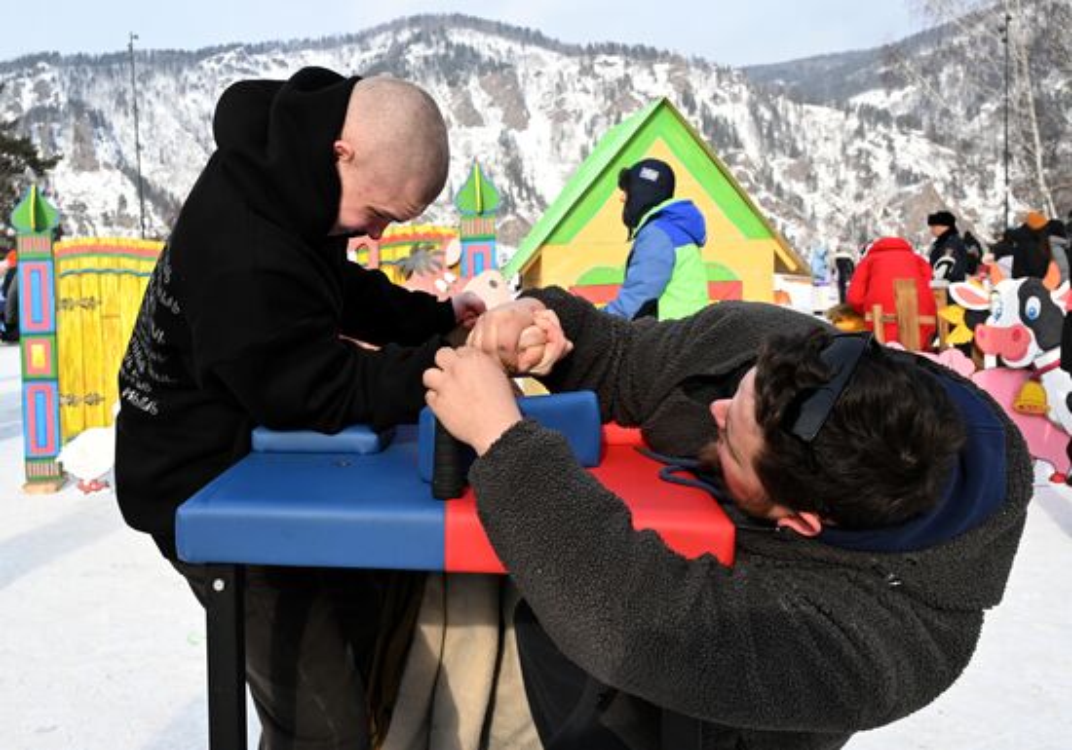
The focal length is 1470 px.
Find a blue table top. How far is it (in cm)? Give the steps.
Location: (318, 511)
Endpoints: (176, 521), (443, 505)
Apparent size = √((443 - 176)² + (521 - 505)²) = 267 px
Real size ≈ 32.6 cm
Distance from the camera = focal length × real size / apparent size = 1470 × 32.6 / 267 = 179.5 cm
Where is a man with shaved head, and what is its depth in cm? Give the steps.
Location: (285, 355)
Endpoints: (262, 747), (308, 69)
Apparent size = √((308 - 262)² + (747 - 69)²) = 680 px
Real size ≈ 97.7 cm
Distance from the camera = focal length × real size / apparent size = 1470 × 97.7 / 680 = 211.2 cm
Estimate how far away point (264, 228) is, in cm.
204.2
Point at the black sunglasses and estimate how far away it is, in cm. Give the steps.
Location: (833, 388)
Endpoints: (798, 437), (858, 334)
Apparent size = √((858 - 798)² + (437 - 334)²) = 119 px
Real size ≈ 15.1 cm
Distance from the camera = focal length × real size / apparent size = 1470 × 15.1 / 119 = 186.5 cm
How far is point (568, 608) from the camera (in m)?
1.762
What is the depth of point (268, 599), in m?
2.055
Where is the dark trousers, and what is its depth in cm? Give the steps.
Location: (318, 649)
Endpoints: (308, 749), (326, 569)
Apparent size = √((326 - 308)² + (749 - 569)²) = 181 px
Real size ≈ 25.8 cm
Distance from the camera = focal length × real size / apparent size = 1470 × 25.8 / 181 = 209.5 cm
